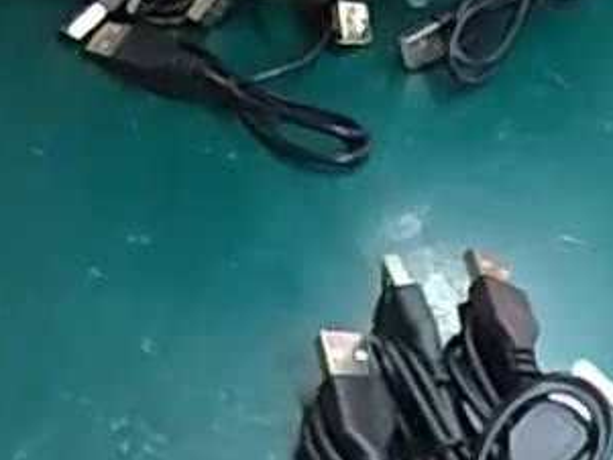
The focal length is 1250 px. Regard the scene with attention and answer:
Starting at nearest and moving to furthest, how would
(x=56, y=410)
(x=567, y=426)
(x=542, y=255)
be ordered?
(x=567, y=426), (x=56, y=410), (x=542, y=255)

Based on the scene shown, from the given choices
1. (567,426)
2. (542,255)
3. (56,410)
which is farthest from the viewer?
(542,255)

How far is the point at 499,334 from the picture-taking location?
290mm

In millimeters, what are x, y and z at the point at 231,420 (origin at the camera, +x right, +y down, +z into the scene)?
(-17, 43, 289)

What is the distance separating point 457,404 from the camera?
0.285 m

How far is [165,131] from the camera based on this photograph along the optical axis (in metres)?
0.357

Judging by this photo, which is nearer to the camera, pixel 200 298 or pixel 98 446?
pixel 98 446

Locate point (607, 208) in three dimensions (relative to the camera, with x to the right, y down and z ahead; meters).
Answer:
(0.081, -0.006, 0.334)

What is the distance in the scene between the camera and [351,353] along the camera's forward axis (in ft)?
0.943

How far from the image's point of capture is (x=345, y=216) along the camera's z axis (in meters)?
0.335

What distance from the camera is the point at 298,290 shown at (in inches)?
12.50

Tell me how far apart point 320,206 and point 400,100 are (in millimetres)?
48

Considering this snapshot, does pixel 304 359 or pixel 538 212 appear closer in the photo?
pixel 304 359

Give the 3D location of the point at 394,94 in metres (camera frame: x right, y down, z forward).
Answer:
(0.026, -0.040, 0.368)

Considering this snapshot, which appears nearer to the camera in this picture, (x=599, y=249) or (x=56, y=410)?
(x=56, y=410)

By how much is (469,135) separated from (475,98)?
0.015 metres

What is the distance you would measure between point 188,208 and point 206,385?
0.059 m

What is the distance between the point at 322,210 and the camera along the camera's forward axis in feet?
1.100

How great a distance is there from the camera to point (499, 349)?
0.948 feet

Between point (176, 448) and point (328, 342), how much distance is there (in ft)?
0.136

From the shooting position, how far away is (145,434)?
0.938 ft

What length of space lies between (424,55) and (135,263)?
4.39 inches

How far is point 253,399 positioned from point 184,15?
140 millimetres
